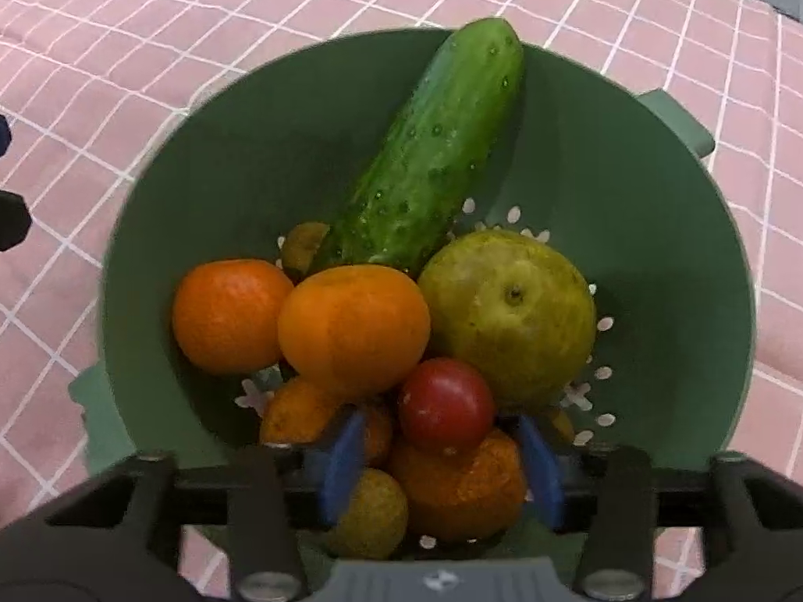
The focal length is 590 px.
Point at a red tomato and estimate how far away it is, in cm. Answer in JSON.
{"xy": [445, 396], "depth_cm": 15.5}
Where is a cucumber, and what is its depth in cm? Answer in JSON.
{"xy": [397, 217], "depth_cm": 18.7}
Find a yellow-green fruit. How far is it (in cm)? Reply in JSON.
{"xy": [510, 305], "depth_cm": 16.6}
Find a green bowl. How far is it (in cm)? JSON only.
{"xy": [597, 168], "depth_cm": 21.5}
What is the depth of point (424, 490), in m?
0.16
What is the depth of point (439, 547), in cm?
16.5
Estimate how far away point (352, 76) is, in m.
0.21
